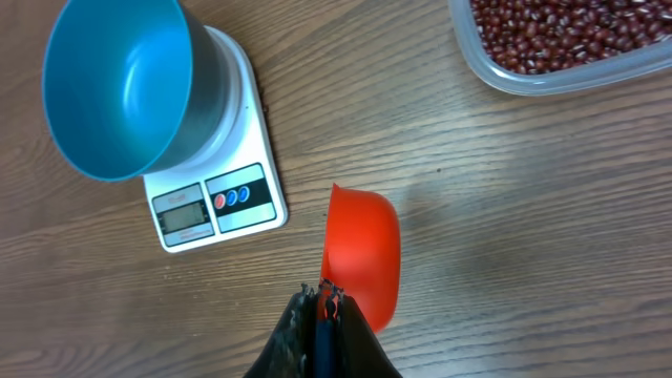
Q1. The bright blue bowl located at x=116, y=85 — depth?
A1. 0.335 m

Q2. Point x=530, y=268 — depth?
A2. 0.256 m

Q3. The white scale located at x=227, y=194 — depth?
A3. 0.330 m

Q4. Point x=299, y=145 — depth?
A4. 0.324 m

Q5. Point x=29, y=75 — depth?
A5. 0.469 m

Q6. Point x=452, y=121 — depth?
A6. 0.276 m

